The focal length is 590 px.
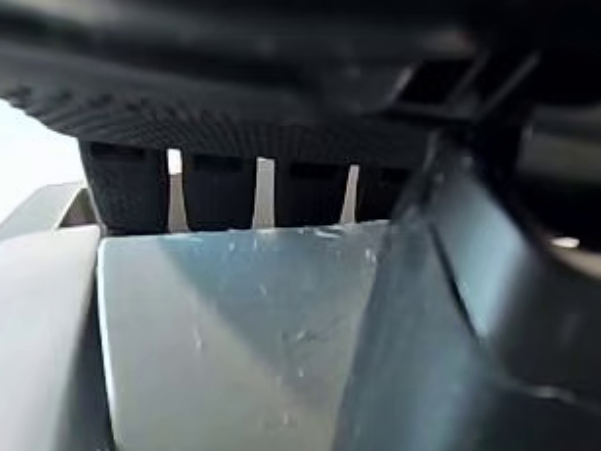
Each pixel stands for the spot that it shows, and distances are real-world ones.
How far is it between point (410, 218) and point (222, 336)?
0.038m

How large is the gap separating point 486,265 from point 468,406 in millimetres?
12

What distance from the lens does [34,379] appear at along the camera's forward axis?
81 mm

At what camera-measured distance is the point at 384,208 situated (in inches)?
4.11

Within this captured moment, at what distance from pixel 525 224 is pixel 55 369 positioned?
0.065 meters

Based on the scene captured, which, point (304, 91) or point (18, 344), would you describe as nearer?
point (304, 91)

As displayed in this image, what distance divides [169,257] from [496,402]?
0.059 metres

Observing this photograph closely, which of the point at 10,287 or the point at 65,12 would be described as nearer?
the point at 65,12

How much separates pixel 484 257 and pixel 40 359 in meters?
0.066

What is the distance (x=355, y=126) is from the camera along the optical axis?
0.080 meters

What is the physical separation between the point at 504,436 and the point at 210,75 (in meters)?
0.040

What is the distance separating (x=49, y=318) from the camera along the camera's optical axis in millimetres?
94

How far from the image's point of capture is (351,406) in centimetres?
6.3

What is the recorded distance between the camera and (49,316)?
94mm

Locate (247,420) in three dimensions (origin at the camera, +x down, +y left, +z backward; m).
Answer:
(0.027, 0.007, -0.081)

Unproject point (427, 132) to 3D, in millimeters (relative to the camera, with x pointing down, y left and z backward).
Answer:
(-10, -14, -67)

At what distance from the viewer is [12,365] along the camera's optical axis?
0.276 ft

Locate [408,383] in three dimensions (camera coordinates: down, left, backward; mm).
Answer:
(15, -10, -54)

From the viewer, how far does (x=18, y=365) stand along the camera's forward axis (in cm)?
8.4

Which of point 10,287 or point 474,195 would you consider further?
point 10,287

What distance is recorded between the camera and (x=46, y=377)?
81 mm
